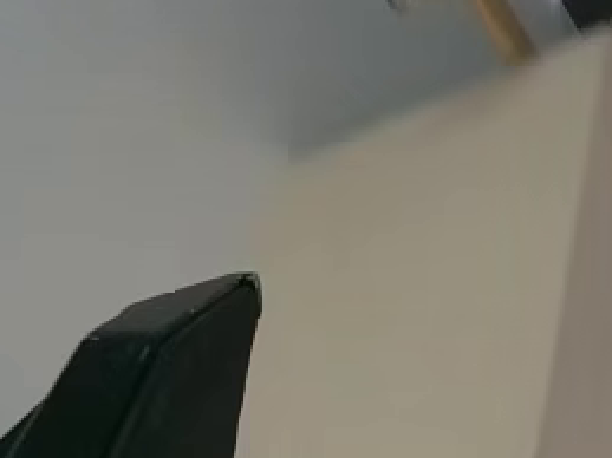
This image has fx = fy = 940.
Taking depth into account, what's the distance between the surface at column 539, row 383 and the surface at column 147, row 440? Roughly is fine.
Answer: 19in
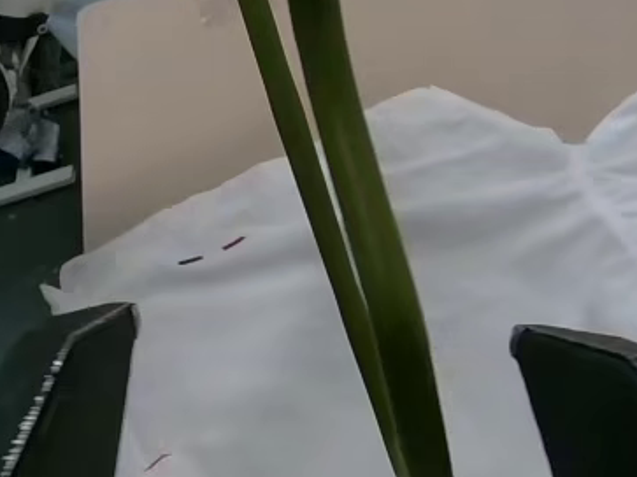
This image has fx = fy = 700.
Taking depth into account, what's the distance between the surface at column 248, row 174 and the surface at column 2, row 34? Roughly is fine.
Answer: 6in
